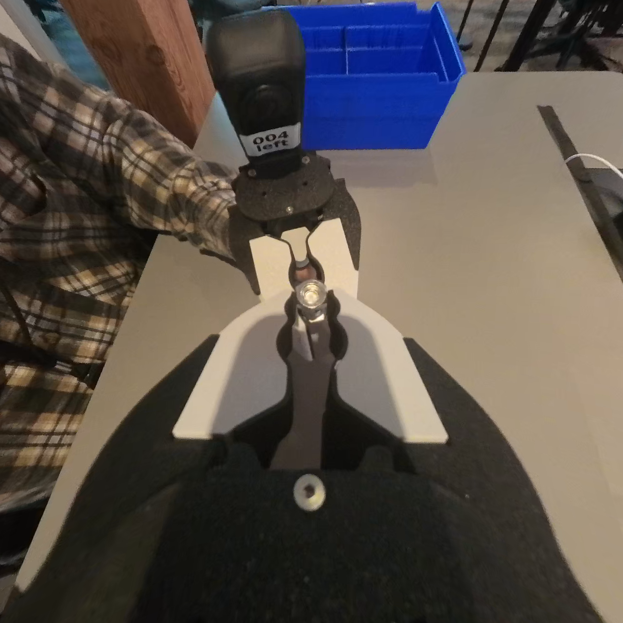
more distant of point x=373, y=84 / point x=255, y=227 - point x=373, y=84
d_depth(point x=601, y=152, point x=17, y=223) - 13.6 cm
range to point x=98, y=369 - 30.2 cm
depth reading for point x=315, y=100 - 34.9 cm
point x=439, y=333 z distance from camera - 28.6 cm
